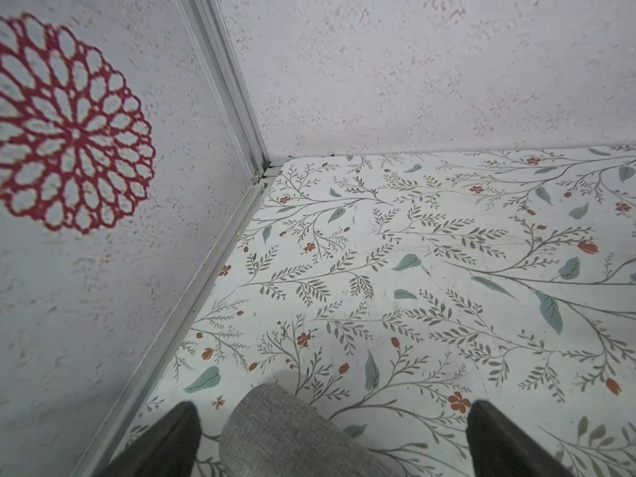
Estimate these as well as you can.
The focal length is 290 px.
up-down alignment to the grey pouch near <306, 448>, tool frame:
10.0 cm down.
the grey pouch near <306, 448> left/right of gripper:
Left.
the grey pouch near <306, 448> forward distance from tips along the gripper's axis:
4.9 cm.
